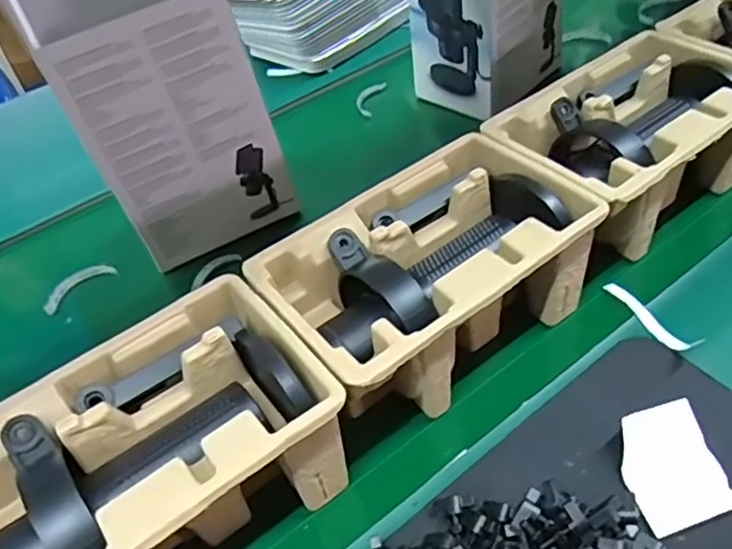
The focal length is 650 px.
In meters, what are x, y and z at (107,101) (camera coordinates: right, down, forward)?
(-0.201, -0.135, 0.524)

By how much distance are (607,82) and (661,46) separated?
0.065 meters

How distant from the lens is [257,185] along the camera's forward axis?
63.4cm

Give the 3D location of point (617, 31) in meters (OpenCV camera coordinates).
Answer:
(0.412, -0.398, 1.049)

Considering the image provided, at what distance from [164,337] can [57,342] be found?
33.97 inches

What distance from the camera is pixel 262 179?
0.632m

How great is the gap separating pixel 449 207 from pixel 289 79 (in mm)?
468

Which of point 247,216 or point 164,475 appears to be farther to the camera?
point 247,216

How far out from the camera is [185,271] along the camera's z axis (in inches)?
25.89

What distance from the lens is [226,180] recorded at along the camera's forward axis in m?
0.615

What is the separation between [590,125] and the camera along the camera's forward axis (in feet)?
1.762

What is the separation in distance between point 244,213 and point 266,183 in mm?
38

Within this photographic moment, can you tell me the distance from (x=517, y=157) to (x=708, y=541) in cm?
29.2

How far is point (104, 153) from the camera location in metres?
0.547

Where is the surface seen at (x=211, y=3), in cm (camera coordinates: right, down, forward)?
(-12.2, -21.4, 52.4)

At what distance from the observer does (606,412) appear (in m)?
0.445

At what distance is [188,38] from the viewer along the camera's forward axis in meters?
0.532

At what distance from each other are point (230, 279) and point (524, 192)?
22.3cm

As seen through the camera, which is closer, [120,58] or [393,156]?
[120,58]

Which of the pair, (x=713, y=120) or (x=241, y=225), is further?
(x=241, y=225)

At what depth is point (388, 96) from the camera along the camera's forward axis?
807mm

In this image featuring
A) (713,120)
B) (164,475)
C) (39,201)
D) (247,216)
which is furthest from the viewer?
(39,201)

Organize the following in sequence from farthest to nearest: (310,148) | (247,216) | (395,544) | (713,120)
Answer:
(310,148)
(247,216)
(713,120)
(395,544)
